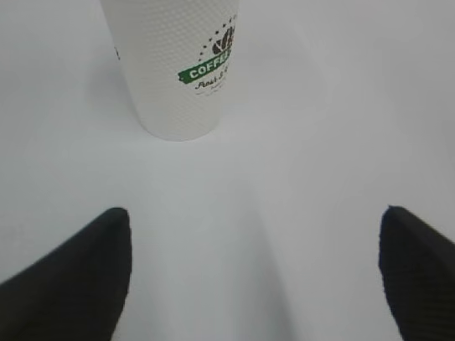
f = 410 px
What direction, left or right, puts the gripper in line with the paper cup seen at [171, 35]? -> left
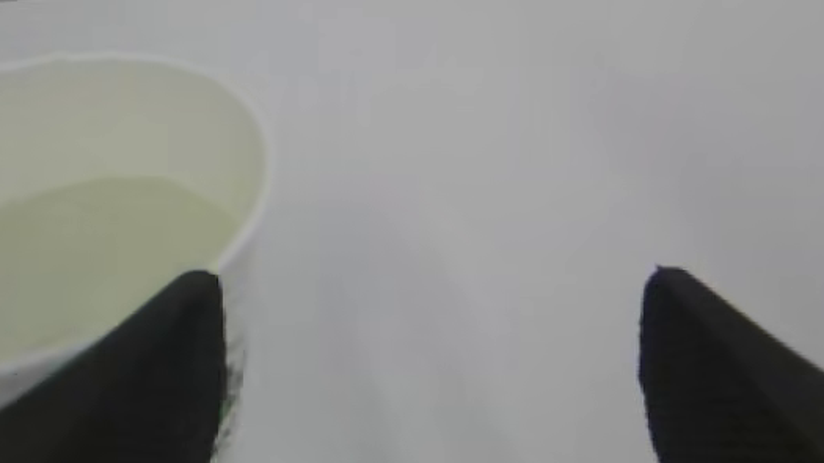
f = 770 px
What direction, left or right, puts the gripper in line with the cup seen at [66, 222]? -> left
